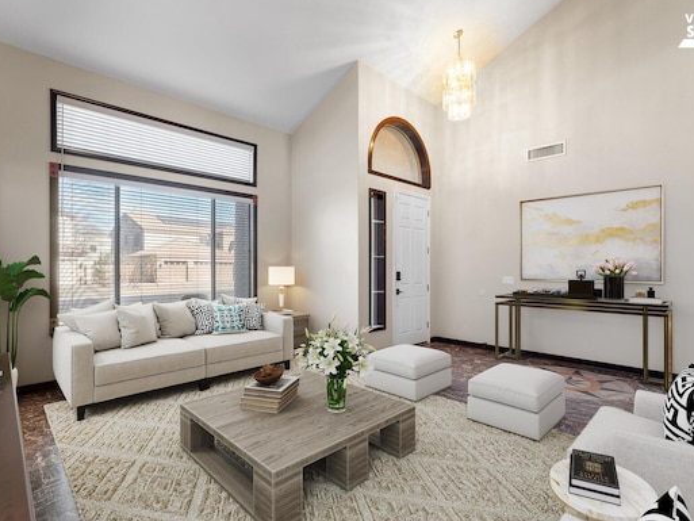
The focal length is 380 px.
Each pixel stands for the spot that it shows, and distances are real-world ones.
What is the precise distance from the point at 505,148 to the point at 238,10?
383cm

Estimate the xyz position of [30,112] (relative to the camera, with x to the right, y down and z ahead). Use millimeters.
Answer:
(-3128, -1451, 3633)

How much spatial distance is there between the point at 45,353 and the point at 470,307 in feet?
17.5

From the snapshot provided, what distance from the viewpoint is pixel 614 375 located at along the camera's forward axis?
437cm

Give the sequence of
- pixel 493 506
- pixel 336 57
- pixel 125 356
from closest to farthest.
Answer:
pixel 493 506
pixel 125 356
pixel 336 57

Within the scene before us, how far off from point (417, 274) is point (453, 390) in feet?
7.68

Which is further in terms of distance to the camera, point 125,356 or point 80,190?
point 80,190

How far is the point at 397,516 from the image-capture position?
1.86 m

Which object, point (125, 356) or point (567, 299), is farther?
point (567, 299)

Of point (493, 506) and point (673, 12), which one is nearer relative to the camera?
point (493, 506)

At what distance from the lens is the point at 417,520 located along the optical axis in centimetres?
184

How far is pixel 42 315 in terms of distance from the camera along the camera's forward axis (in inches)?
144

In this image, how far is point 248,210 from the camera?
17.7 ft

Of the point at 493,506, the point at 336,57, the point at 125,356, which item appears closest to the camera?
the point at 493,506

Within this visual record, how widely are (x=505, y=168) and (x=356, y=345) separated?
14.1ft

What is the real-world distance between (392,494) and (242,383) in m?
2.29

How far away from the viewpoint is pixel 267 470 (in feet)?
5.56

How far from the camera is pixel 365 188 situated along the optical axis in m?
5.03

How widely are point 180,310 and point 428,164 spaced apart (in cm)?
421

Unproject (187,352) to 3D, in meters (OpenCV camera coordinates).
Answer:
(-1.53, 0.88, 3.51)

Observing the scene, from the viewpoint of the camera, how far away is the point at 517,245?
17.4ft

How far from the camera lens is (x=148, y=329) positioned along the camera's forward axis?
12.0 ft

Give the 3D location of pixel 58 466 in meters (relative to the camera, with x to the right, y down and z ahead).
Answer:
(-1.81, 1.29, 2.25)
